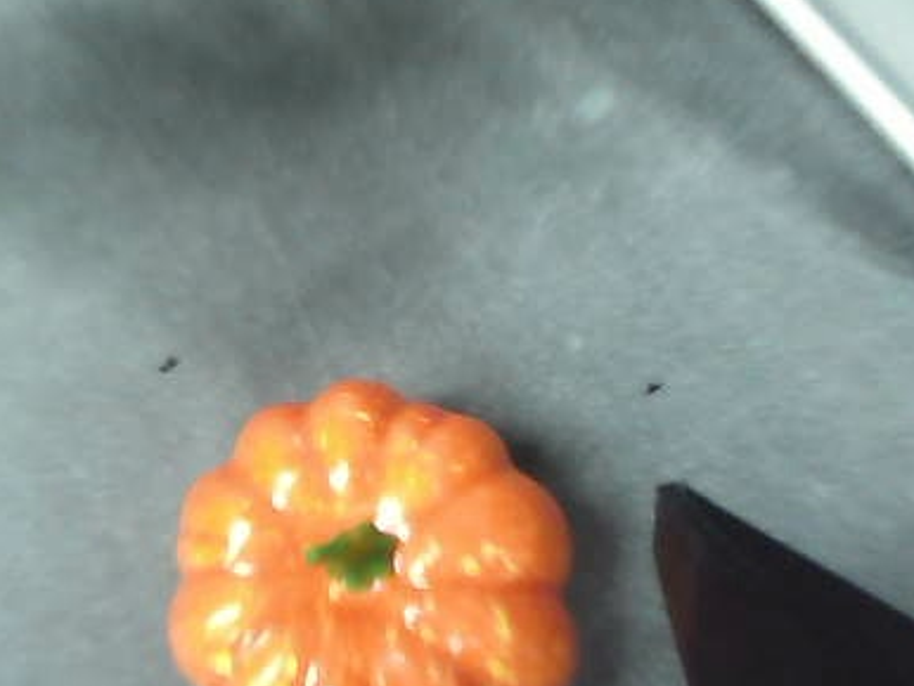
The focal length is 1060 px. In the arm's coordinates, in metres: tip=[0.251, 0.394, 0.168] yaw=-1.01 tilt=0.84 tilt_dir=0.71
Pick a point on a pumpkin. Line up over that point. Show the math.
Pumpkin: at (372, 587)
Going straight down, the gripper lands at: (386, 625)
Offset right in the picture ≈ -0.002 m
Offset up in the picture ≈ 0.007 m
Picture right, in the arm's axes = (cos(yaw), sin(yaw)) = (cos(-1.01), sin(-1.01)) = (0.532, -0.847)
Picture up, in the arm's axes = (-sin(yaw), cos(yaw)) = (0.847, 0.532)
Move = offset right × picture right + offset up × picture up = -0.002 × (0.532, -0.847) + 0.007 × (0.847, 0.532) = (0.005, 0.005) m
Goal = tip + move = (0.251, 0.394) + (0.005, 0.005) = (0.256, 0.399) m
Length of the move = √(0.005² + 0.005²) = 0.007 m
Lined up before the move (within 0.02 m)? 0.007 < 0.02, so yes
